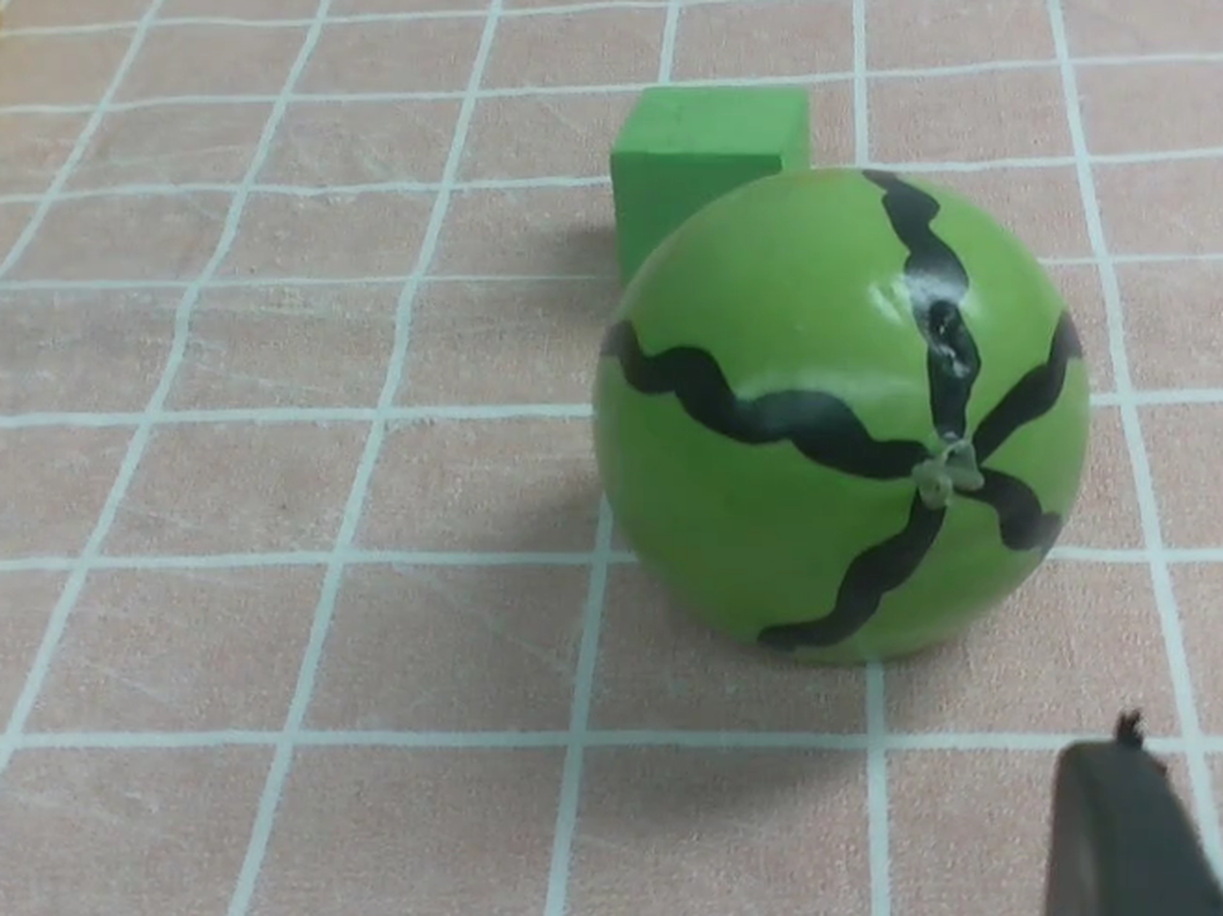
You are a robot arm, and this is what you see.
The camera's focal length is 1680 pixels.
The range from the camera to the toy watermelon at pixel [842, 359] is 23.4cm.
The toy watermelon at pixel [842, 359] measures 7.4cm across.
